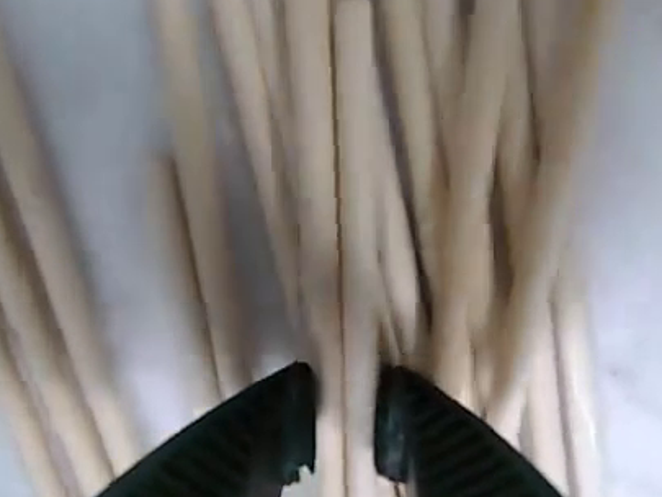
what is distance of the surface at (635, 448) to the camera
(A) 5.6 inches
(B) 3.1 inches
(A)

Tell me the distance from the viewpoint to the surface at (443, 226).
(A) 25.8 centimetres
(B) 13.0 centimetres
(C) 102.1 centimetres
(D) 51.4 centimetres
(B)

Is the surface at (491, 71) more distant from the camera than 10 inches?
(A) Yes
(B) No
(B)

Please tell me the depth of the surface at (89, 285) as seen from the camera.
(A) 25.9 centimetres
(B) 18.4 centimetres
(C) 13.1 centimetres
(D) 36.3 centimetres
(C)

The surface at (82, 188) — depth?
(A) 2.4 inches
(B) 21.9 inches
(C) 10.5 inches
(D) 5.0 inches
(D)

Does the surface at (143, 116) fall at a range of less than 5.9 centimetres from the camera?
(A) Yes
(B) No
(B)

